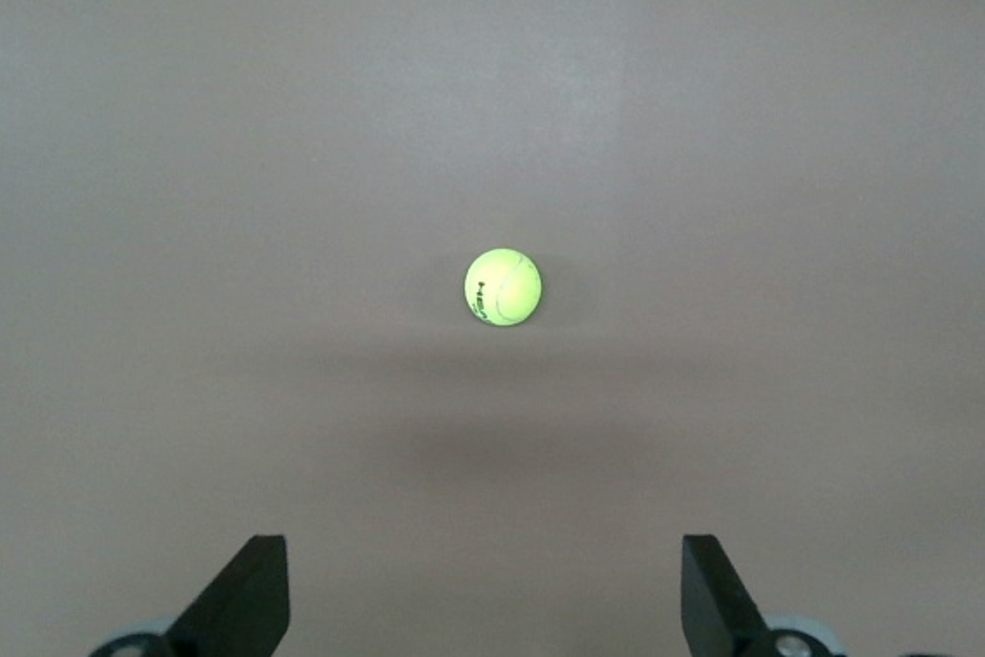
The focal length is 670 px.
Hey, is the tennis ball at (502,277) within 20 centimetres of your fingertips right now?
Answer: Nope.
